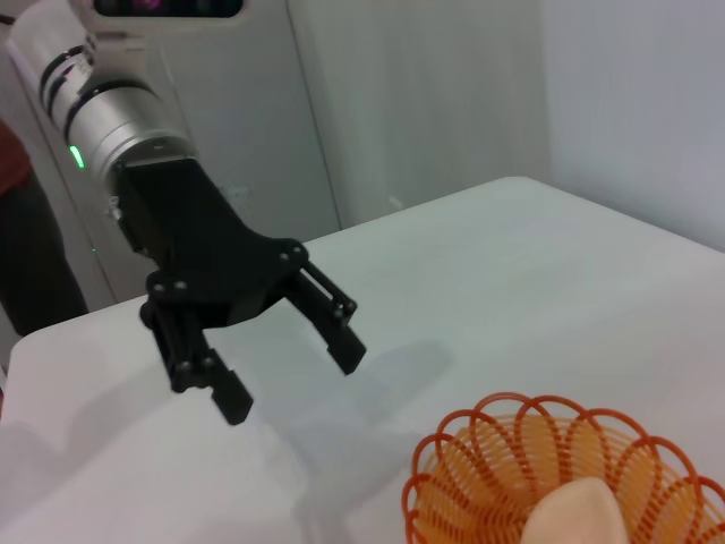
Operator: What's the depth of pixel x=676, y=178 in this frame? Reply in plain English.
Robot: Pixel x=676, y=178 sits about 65.3 cm away.
Operator: What's the camera's distance to the basket at pixel x=476, y=465? Reply in plain English.
Robot: Roughly 37.6 cm from the viewpoint.
